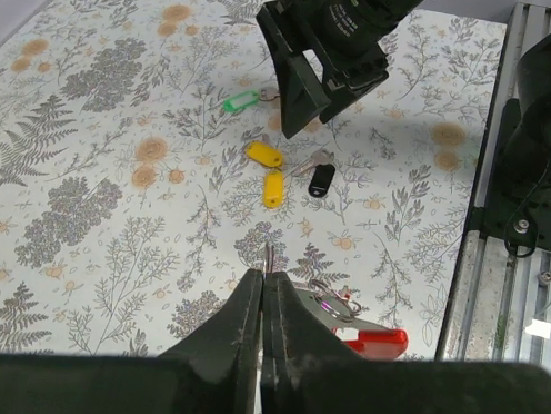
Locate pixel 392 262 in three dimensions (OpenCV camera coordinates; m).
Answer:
(0.117, 0.055, 0.429)

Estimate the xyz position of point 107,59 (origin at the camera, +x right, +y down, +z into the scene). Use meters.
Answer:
(-0.244, -0.213, 0.630)

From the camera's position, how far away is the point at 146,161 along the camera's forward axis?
0.518 metres

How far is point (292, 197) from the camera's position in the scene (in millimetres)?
478

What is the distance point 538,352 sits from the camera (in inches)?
14.70

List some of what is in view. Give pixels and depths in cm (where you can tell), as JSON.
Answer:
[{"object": "keyring", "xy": [336, 301]}, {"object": "green tag", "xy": [239, 101], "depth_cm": 56.6}]

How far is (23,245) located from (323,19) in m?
0.384

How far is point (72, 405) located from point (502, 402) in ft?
0.103

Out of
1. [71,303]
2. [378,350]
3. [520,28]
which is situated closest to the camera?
[378,350]

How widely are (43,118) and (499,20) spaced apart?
68.3 cm

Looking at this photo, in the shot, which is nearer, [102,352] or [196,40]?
[102,352]

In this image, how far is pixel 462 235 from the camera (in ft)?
1.474

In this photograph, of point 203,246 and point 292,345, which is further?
point 203,246

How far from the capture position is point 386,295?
410 mm

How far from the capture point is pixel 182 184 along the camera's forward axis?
49.7 cm

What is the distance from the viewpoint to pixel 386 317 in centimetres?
39.8

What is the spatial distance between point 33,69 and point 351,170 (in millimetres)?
485

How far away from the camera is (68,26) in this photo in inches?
26.92
